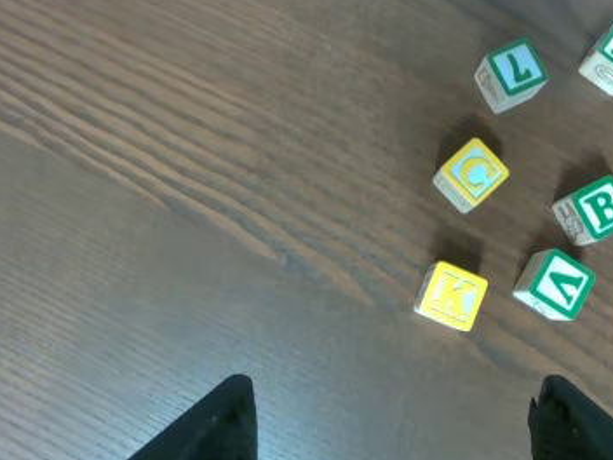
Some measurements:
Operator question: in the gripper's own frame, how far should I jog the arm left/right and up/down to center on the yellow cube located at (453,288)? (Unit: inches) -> Right by 1.3 inches / down by 4.1 inches
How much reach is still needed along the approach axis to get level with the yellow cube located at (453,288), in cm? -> 18.8 centimeters
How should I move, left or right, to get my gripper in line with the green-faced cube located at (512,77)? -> Right
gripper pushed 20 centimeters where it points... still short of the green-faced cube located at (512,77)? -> Yes
